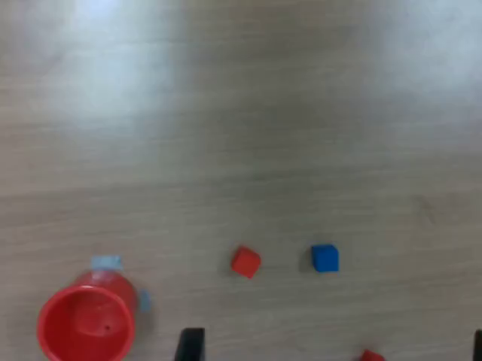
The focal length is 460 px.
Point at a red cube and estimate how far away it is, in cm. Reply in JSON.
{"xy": [246, 261], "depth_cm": 52.1}
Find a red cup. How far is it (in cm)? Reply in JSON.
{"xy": [86, 323], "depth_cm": 53.4}
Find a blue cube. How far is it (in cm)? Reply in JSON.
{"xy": [325, 257], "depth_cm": 52.9}
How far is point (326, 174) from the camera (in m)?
0.542
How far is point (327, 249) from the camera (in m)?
0.536
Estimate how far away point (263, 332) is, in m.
0.563
